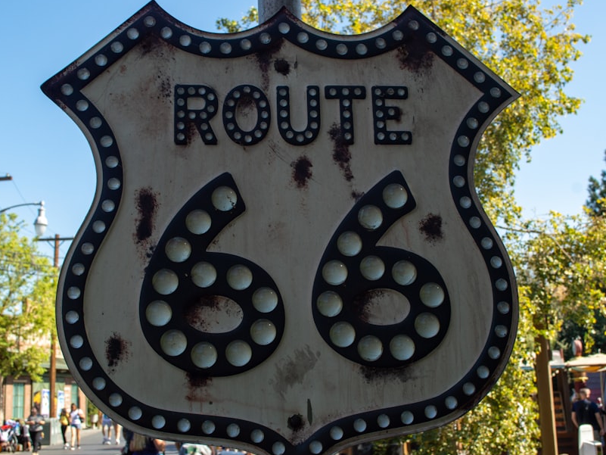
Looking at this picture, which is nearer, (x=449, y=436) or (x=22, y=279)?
(x=449, y=436)

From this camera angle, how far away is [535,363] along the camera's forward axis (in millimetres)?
8047

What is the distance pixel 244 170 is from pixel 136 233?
299 mm

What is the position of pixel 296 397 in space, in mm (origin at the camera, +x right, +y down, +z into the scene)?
(-14, 388, 1708)

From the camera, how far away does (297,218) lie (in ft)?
5.92

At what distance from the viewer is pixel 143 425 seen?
167 cm

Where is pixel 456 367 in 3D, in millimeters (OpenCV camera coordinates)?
(356, 324, 1742)

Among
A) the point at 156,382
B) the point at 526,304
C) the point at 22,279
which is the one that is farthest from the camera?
the point at 22,279

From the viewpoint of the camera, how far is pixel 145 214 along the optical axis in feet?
5.72

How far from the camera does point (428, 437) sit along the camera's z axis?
787 cm

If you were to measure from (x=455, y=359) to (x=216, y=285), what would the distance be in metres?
0.58

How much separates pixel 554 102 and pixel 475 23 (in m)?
1.32

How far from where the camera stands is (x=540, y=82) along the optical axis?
29.1 ft

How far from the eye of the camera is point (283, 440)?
169 centimetres

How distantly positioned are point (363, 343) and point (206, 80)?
745 millimetres

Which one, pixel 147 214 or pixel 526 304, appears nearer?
pixel 147 214

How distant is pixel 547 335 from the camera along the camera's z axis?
765 cm

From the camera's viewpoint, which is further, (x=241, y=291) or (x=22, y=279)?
(x=22, y=279)

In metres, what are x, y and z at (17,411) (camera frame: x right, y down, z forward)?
(-14.03, 9.02, 36.65)

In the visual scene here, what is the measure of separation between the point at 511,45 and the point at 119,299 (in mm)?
8039

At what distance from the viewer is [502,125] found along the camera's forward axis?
8.60 m

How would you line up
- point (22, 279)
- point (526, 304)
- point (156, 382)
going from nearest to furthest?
1. point (156, 382)
2. point (526, 304)
3. point (22, 279)

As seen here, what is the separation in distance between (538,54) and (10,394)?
33683 mm
